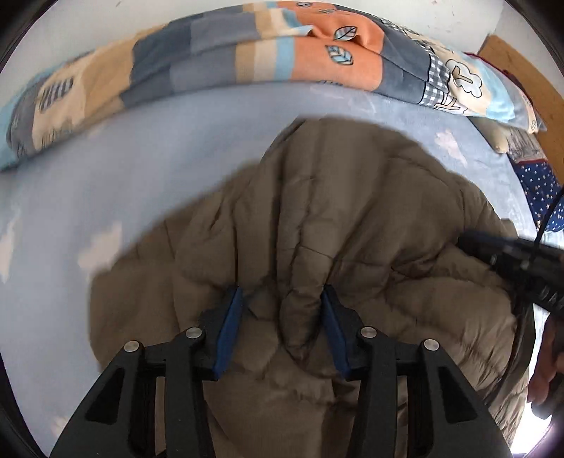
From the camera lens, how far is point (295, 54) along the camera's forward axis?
261 mm

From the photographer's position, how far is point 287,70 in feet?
0.94

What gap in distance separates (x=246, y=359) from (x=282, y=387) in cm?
2.6

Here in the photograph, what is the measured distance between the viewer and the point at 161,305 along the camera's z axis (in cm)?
12.4

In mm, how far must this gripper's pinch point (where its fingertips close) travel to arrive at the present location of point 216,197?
76

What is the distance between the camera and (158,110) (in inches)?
10.92

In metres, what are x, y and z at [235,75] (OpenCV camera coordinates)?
(-0.076, -0.261, 0.283)

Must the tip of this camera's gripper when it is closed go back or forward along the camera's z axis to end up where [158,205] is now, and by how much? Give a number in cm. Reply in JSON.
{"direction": "forward", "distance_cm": 7.8}

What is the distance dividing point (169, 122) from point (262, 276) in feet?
0.94

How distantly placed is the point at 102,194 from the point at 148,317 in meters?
0.20

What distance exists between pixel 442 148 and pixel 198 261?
0.44 meters

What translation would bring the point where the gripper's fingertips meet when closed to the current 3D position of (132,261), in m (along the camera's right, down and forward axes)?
(-0.123, -0.012, 0.017)

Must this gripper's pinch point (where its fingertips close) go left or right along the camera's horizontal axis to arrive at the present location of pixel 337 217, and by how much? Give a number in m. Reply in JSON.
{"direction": "right", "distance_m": 0.030}

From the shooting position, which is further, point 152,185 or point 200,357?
point 152,185

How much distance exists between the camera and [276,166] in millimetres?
131

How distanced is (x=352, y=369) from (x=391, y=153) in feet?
0.47

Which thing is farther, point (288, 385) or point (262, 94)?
point (262, 94)

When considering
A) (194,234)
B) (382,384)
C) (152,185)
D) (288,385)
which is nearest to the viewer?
(382,384)

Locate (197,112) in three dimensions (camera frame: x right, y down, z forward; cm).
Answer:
(-12.8, -18.4, 27.4)

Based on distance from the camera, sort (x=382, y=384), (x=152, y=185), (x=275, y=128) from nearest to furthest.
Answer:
(x=382, y=384) < (x=152, y=185) < (x=275, y=128)

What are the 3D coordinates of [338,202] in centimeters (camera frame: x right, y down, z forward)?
(3.1, -1.8, 11.7)

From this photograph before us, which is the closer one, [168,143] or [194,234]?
[194,234]

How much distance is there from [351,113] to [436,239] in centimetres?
27.1

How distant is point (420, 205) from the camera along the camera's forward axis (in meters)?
0.12

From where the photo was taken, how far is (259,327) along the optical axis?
0.379 feet

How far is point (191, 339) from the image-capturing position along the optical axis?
69mm

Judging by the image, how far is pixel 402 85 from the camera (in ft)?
1.01
